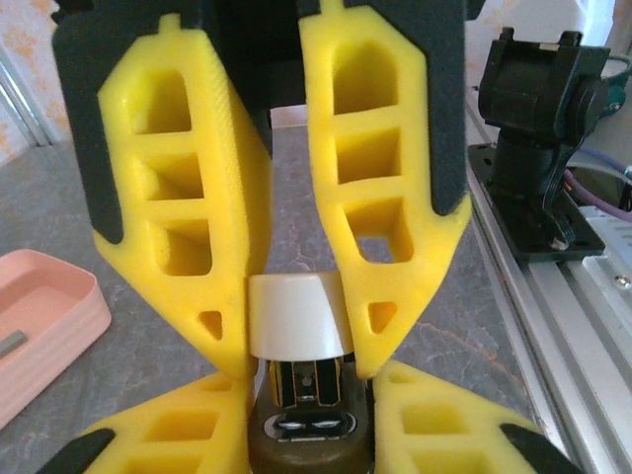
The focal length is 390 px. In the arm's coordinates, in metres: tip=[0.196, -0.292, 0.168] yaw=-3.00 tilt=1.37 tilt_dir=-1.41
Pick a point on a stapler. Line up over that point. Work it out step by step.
Stapler: at (297, 316)
Spot straight below the gripper: (316, 381)
Offset right in the image ~ 0.001 m
Offset up in the image ~ -0.007 m (measured in the arm's xy plane; from this camera angle, the point appears above the landing spot)
Image right, in the arm's axes = (cos(yaw), sin(yaw)) = (cos(-3.00), sin(-3.00)) = (-0.990, -0.141)
Image up, in the arm's axes = (-sin(yaw), cos(yaw)) = (0.141, -0.990)
Move = offset right * image right + offset up * image up = 0.001 * (-0.990, -0.141) + (-0.007) * (0.141, -0.990) = (-0.002, 0.007) m
Goal = tip + move = (0.196, -0.292) + (-0.002, 0.007) = (0.194, -0.285) m
Length of the move = sqrt((-0.002)**2 + 0.007**2) = 0.007 m
Already lined up (within 0.02 m)? 0.007 < 0.02, so yes
